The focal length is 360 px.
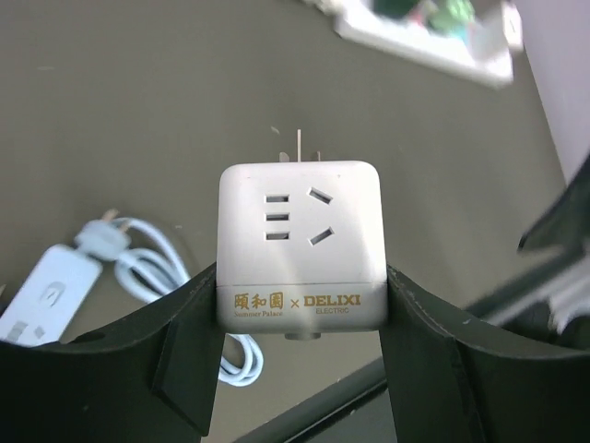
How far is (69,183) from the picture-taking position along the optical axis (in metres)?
0.329

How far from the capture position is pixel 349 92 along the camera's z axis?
46.7cm

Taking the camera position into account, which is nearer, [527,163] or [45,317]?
[45,317]

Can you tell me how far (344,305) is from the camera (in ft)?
0.372

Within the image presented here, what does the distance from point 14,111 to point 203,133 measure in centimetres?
16.6

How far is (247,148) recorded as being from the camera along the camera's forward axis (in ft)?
1.321

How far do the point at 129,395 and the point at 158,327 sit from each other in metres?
0.018

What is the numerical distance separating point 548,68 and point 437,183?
357mm

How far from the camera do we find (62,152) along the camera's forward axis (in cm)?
32.9

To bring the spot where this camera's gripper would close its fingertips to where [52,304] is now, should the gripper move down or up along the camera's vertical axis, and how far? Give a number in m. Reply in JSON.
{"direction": "down", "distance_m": 0.048}

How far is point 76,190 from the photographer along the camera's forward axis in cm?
33.1

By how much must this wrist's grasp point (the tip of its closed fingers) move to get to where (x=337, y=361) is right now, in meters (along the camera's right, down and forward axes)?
(0.044, 0.144, 0.271)

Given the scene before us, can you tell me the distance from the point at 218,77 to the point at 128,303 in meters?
0.254

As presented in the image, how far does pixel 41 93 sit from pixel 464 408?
40.4 cm

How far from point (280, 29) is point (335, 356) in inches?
15.59

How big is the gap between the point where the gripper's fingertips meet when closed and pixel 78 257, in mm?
243

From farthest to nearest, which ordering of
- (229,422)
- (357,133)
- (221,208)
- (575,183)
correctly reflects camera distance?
1. (357,133)
2. (229,422)
3. (575,183)
4. (221,208)

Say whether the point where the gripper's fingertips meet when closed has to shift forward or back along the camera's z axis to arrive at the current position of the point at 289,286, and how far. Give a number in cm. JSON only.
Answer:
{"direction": "back", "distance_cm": 3.5}

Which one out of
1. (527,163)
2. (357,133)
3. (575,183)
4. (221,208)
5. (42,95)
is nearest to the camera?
(221,208)

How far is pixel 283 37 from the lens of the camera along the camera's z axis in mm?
435

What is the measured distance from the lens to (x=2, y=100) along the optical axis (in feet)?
1.033

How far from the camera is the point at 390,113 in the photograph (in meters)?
0.490

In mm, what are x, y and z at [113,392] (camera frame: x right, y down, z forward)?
(-32, 29, 60)

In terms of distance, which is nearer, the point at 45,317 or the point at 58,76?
the point at 45,317

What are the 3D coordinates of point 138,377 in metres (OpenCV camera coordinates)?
(-0.031, 0.030, 0.068)

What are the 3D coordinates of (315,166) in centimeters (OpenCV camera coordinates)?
(0.6, -1.9, 12.6)

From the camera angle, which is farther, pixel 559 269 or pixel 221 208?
pixel 559 269
